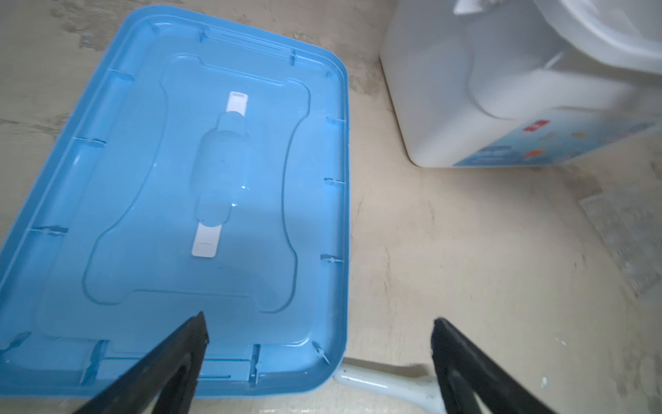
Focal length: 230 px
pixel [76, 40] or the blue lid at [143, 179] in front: the blue lid at [143, 179]
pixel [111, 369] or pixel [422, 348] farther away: pixel [422, 348]
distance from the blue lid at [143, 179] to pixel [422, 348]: 285 millimetres
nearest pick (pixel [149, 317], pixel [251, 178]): pixel [149, 317]
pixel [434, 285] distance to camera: 237 millimetres
